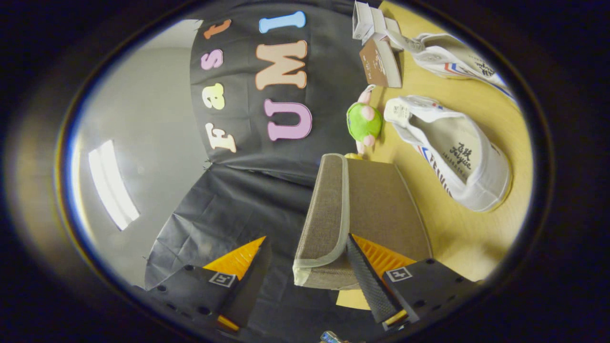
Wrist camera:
pixel of the grey-brown fabric storage box:
(381,209)
estimated depth of the surface at (340,122):
86.2 centimeters
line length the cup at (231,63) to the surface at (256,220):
Can't see any cup
